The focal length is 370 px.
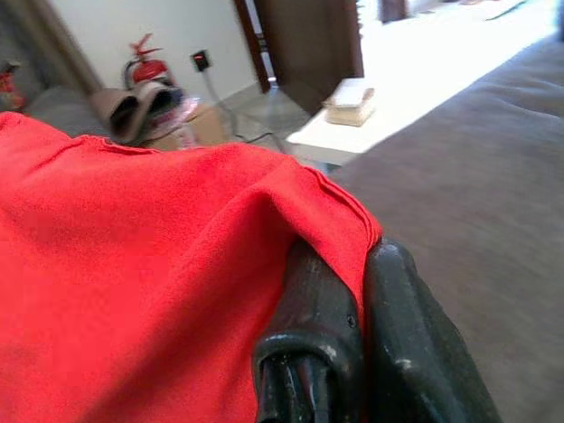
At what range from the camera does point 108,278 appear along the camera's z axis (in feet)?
0.368

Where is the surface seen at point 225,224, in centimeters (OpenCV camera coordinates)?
(-1.2, 0.3, 8.0)

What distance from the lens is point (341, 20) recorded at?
102.0 cm

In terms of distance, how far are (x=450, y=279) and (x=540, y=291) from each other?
0.071 m

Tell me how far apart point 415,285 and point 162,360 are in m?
0.069

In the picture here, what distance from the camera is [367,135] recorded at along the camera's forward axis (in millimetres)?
831

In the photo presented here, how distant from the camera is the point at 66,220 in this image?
0.382 ft

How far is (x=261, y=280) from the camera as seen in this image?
0.295ft

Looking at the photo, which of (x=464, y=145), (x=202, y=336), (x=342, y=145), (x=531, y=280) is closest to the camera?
(x=202, y=336)

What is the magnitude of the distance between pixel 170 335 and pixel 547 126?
1.373ft

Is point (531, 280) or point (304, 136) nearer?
point (531, 280)

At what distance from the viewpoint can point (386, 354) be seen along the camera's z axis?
0.059 metres

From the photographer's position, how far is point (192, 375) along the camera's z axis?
10.0 cm

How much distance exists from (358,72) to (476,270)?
36.88 inches

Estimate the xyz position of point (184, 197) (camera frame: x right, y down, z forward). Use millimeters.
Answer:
(-26, -4, 98)

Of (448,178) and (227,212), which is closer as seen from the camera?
(227,212)

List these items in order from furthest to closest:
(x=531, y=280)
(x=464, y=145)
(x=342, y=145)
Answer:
(x=342, y=145)
(x=464, y=145)
(x=531, y=280)

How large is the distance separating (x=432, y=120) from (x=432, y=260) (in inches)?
8.16

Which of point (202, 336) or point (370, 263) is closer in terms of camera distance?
point (370, 263)

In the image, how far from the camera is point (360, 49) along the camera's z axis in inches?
41.17

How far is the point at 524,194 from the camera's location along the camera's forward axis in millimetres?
311

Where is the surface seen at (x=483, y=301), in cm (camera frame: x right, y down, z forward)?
(14.5, 6.5, 26.3)

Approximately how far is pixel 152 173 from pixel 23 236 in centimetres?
6.1
